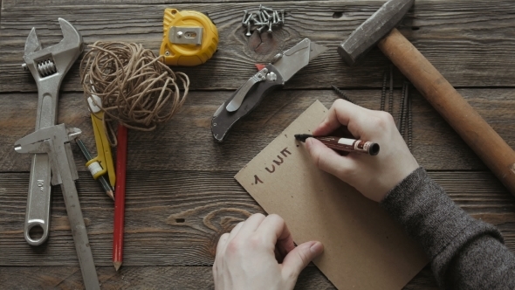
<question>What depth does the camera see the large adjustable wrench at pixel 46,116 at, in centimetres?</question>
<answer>76.8 cm from the camera.</answer>
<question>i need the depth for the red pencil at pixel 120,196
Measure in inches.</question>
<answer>Estimated at 29.4 in.</answer>
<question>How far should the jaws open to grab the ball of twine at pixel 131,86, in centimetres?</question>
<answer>I'd estimate 10.4 cm.</answer>
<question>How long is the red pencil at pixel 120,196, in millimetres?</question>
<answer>Probably 159 mm.</answer>
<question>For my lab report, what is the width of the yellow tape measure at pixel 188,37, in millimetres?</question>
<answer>roughly 67 mm</answer>
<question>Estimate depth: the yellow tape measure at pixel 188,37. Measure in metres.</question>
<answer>Maybe 0.748 m.</answer>
